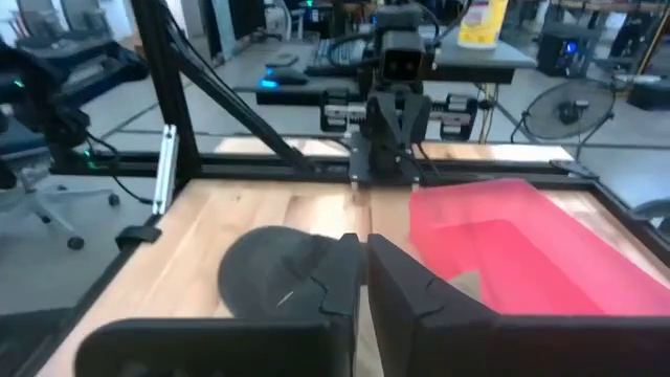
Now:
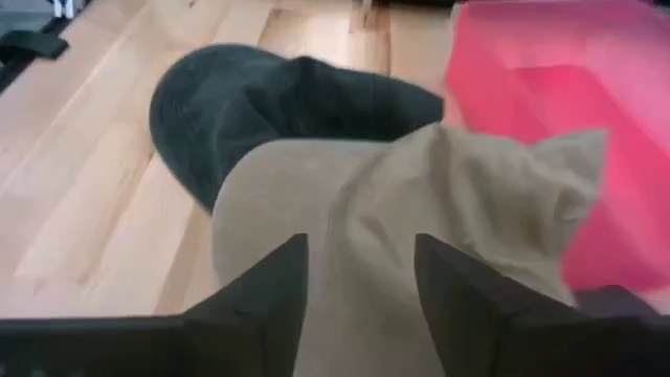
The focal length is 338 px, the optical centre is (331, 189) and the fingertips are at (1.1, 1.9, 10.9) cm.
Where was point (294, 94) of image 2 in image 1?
[311, 259]
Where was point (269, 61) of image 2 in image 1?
[294, 238]
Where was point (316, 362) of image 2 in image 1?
out of view
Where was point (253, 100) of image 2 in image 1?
[287, 265]
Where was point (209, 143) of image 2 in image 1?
[260, 295]
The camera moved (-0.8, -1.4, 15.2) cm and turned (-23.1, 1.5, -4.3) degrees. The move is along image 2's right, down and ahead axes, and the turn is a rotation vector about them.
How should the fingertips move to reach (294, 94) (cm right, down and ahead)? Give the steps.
Match in image 1: (311, 259)
Lens distortion: small
With the camera's turn undone = (311, 259) rotated by (23.1, -1.5, 4.3) degrees = (302, 119)
Shift in y = 119 − 94 = 25 px
Pixels from centre = 119 − 189 = -70 px
Depth = (focal length × move down − pixels from centre × move ahead) / shift = (338 × (-1.4) − (-70) × 15.2) / 25 = (-473.2 − (-1064)) / 25 = 590.8 / 25 = 23.6 cm
Right of the camera = (x − centre x) × depth / focal length = (294 − 331) × 23.6 / 338 = -2.6 cm
Down from the camera = (y − centre y) × depth / focal length = (94 − 189) × 23.6 / 338 = -6.6 cm
Offset = (right, down, depth) − fingertips = (-2.6, -6.6, 23.6) − (1.1, 1.9, 10.9) = (-3.7, -8.5, 12.7) cm
Between the fingers? no
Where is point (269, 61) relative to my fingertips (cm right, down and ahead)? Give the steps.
Match in image 1: (294, 238)
Lens distortion: small
With the camera's turn undone = (294, 238) rotated by (23.1, -1.5, 4.3) degrees = (285, 96)
Shift in y = 96 − 61 = 35 px
Pixels from centre = 96 − 189 = -93 px
Depth = (focal length × move down − pixels from centre × move ahead) / shift = (338 × (-1.4) − (-93) × 15.2) / 35 = (-473.2 − (-1413.6)) / 35 = 940.4 / 35 = 26.9 cm
Right of the camera ≈ -4.9 cm
Down from the camera ≈ -10.3 cm
Offset = (right, down, depth) − fingertips = (-4.9, -10.3, 26.9) − (1.1, 1.9, 10.9) = (-6.0, -12.2, 16.0) cm
Between the fingers? no
